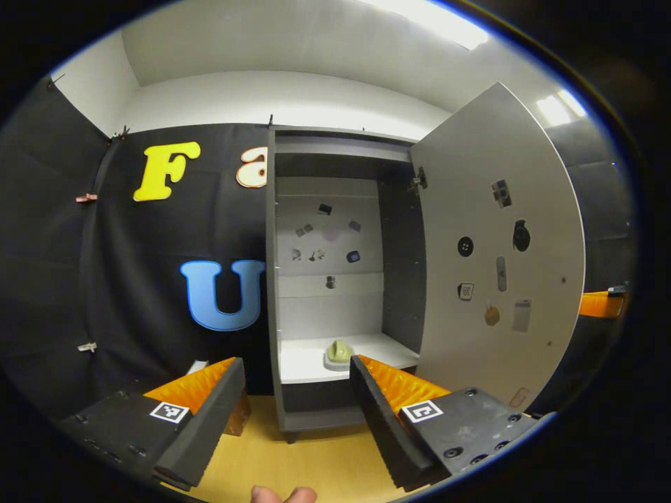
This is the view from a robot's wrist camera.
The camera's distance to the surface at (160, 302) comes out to 60.9 centimeters.
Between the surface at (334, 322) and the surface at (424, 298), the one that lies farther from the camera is the surface at (334, 322).
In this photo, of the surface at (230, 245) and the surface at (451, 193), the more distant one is the surface at (230, 245).
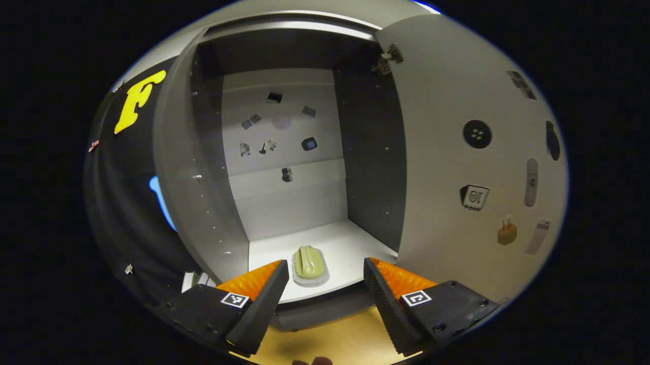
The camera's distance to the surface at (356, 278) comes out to 28.4 centimeters.
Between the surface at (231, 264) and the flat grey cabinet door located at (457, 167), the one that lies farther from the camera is the surface at (231, 264).
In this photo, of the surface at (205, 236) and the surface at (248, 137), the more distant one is the surface at (248, 137).
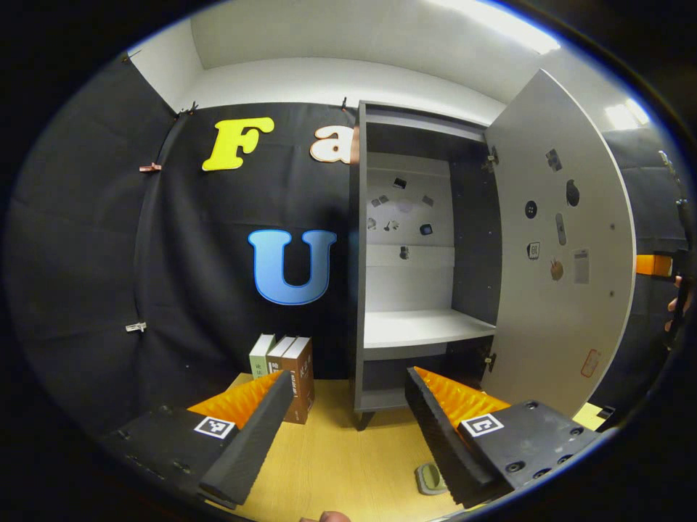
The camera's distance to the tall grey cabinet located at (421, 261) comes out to 76.7 centimeters.
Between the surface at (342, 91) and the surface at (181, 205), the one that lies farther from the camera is the surface at (342, 91).
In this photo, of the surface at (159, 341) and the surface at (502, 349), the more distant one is the surface at (159, 341).
